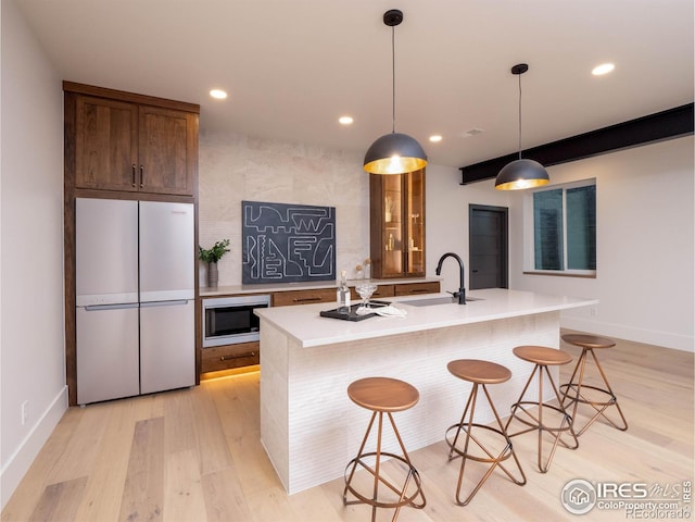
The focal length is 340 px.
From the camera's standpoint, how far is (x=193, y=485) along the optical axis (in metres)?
1.83

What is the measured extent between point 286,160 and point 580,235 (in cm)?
467

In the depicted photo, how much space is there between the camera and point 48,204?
2.40 meters

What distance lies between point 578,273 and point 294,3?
5513 millimetres

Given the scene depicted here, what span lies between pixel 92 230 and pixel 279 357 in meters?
2.06

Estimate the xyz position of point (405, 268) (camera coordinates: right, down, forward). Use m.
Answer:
(0.82, 0.10, 4.80)

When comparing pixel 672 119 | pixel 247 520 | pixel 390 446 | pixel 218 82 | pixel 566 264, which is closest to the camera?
pixel 247 520

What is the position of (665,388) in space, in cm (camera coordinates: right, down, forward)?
(289, 116, 311)

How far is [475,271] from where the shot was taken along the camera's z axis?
6.02 metres

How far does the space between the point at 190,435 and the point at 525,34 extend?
3.50 m

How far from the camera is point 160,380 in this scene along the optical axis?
3014 millimetres

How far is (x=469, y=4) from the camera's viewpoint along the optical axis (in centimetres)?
197

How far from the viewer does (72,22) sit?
6.90 feet

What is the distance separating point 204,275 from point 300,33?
2.65 m

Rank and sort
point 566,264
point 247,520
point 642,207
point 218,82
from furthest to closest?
point 566,264, point 642,207, point 218,82, point 247,520

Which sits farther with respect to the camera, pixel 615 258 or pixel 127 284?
pixel 615 258

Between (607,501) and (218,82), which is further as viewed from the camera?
(218,82)

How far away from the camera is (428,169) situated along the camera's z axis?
5457 millimetres

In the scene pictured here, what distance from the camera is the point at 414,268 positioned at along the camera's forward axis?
192 inches

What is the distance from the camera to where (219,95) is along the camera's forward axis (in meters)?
3.04

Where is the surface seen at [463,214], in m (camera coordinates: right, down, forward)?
(1.98, -0.79, 5.86)

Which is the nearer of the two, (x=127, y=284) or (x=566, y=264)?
(x=127, y=284)

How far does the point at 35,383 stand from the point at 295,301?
2142mm
